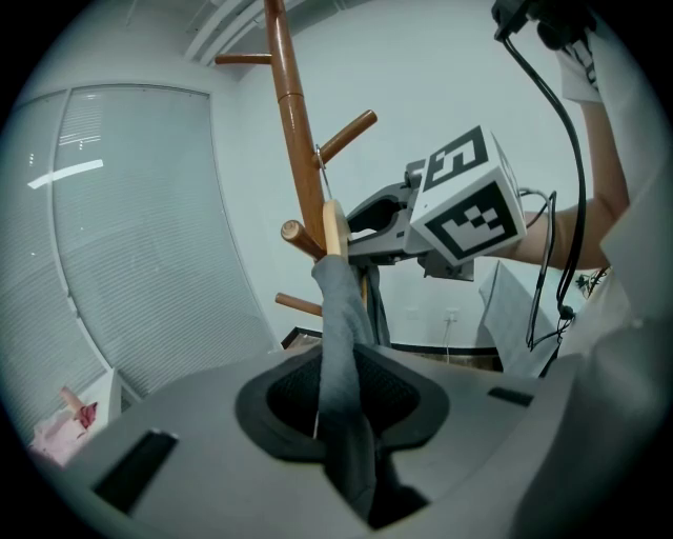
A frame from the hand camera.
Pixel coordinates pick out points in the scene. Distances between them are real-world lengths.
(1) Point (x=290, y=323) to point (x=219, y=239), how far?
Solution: About 72.8 centimeters
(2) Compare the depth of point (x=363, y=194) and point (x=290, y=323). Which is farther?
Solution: Point (x=290, y=323)
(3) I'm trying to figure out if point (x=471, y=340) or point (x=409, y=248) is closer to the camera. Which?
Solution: Point (x=409, y=248)
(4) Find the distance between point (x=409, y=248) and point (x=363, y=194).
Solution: About 59.6 centimeters
